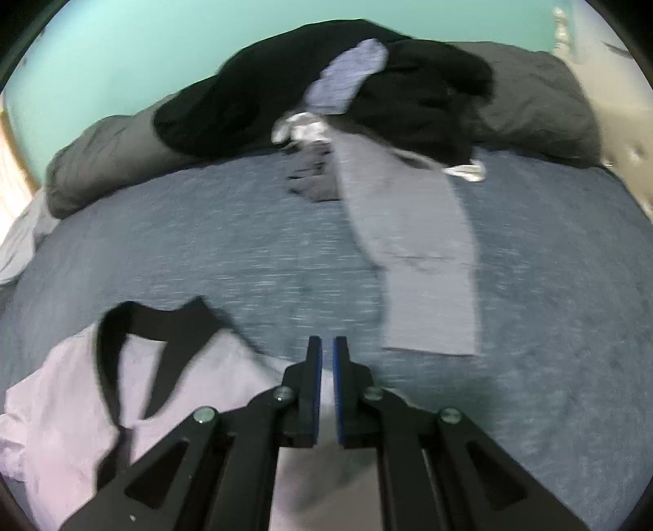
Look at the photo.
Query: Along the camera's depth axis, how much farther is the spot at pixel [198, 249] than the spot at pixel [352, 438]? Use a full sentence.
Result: The depth of the spot at pixel [198, 249] exceeds that of the spot at pixel [352, 438] by 22.9 centimeters.
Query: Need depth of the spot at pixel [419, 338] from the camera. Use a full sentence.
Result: The estimated depth of the spot at pixel [419, 338] from the camera is 18.6 centimeters.
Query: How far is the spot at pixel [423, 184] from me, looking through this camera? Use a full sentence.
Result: From the lens, the spot at pixel [423, 184] is about 30.3 centimeters away.
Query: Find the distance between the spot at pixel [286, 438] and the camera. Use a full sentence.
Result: The distance between the camera and the spot at pixel [286, 438] comes out to 6.6 centimeters.
